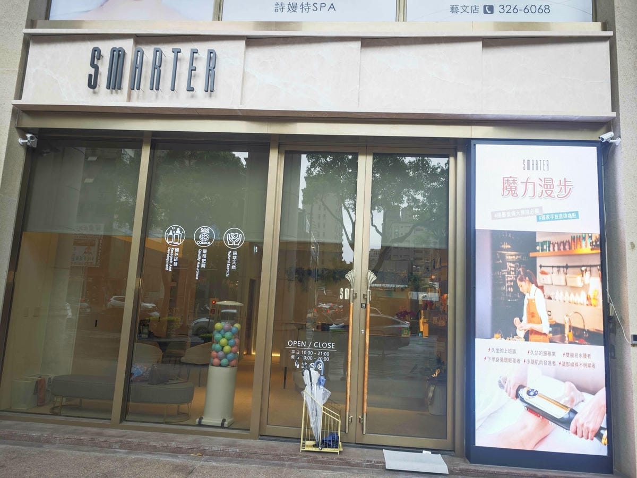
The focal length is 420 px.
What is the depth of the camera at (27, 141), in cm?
449.0
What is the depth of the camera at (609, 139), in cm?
397.2
